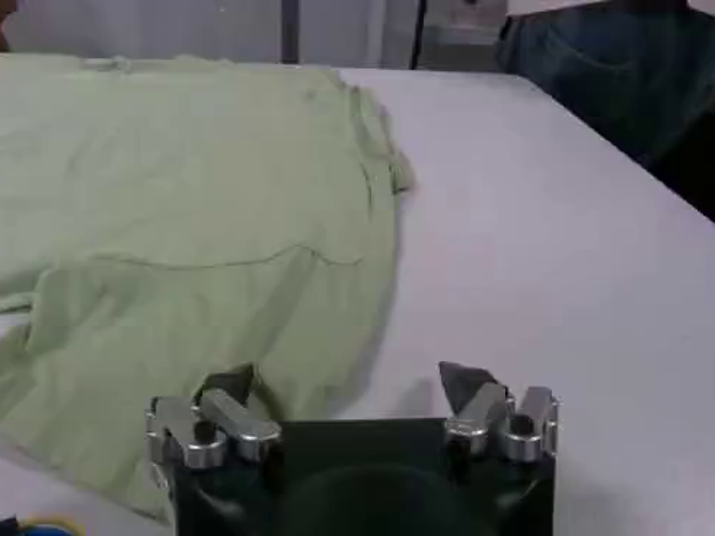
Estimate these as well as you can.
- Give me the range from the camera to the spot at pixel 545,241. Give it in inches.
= 12.9
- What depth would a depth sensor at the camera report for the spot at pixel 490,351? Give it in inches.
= 9.9
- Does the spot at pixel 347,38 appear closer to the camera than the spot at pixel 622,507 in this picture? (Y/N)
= N.
